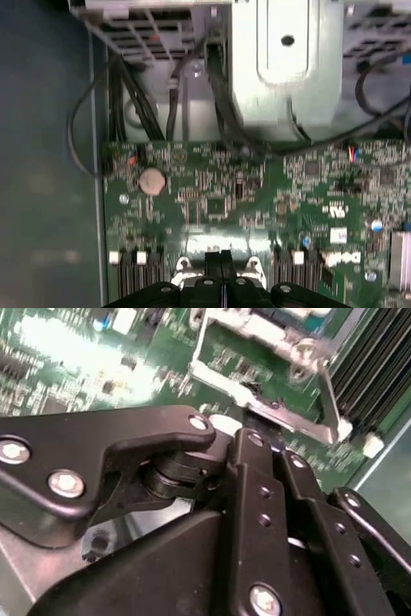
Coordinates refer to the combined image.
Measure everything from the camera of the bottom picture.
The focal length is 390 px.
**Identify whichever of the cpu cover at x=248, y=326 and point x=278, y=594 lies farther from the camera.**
The cpu cover at x=248, y=326 is further away.

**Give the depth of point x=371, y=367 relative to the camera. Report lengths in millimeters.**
About 188 mm.

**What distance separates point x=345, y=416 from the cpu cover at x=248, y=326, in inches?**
My estimate is 3 in.

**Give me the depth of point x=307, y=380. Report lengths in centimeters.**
About 19 cm from the camera.

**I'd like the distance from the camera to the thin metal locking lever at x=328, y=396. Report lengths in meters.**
0.19 m, roughly.

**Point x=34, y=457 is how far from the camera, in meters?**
Close to 0.07 m.

